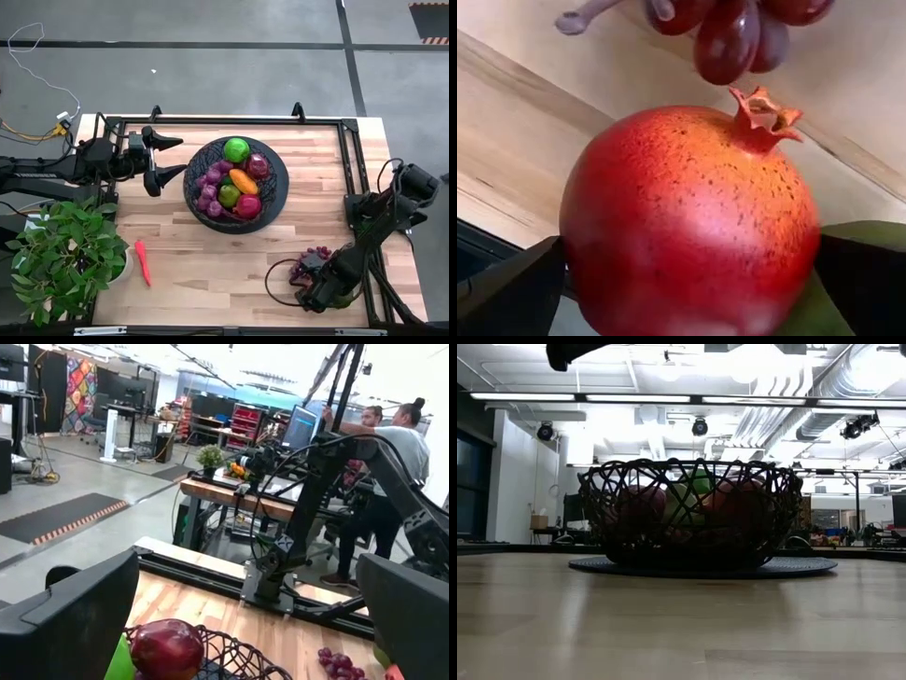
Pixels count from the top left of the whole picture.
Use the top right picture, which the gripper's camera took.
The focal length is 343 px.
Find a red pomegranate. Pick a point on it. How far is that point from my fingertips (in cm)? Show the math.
Where the fingertips would meet: pixel (691, 248), depth ≈ 10.9 cm
Red pomegranate: pixel (691, 232), depth ≈ 7.9 cm
Ahead = object depth - fingertip depth = 7.9 - 10.9 = -3.0 cm
Right of the fingertips ≈ -0.3 cm
Down from the fingertips ≈ -0.9 cm
Straight-line distance = √(ahead² + right² + down²) = √((-3.0)² + (-0.3)² + (-0.9)²) = 3.1 cm
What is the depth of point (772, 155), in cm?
8.8
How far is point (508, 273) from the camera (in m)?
0.08
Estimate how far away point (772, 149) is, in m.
0.09
